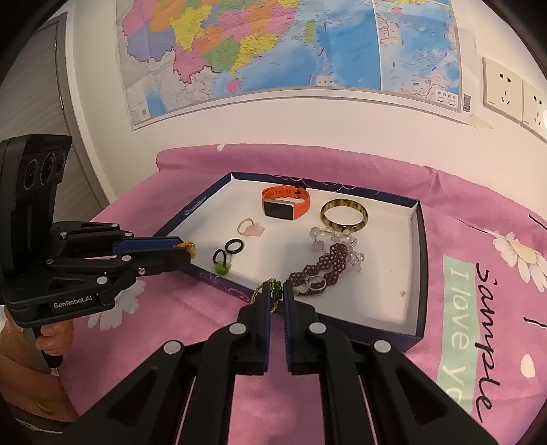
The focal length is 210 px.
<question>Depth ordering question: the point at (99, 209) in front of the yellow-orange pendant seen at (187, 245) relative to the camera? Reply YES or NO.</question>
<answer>NO</answer>
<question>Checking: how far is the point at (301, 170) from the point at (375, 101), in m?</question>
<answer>In the real scene, the point at (301, 170) and the point at (375, 101) are separated by 0.187 m, point to point.</answer>
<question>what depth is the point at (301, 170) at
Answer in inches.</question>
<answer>Relative to the camera, the point at (301, 170) sits at a depth of 14.7 in.</answer>
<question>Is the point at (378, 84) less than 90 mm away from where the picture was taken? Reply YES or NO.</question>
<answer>NO</answer>
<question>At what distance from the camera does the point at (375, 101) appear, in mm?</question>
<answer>The camera is separated from the point at (375, 101) by 250 mm.</answer>
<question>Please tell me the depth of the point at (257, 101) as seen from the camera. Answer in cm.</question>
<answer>The estimated depth of the point at (257, 101) from the camera is 34.3 cm.</answer>
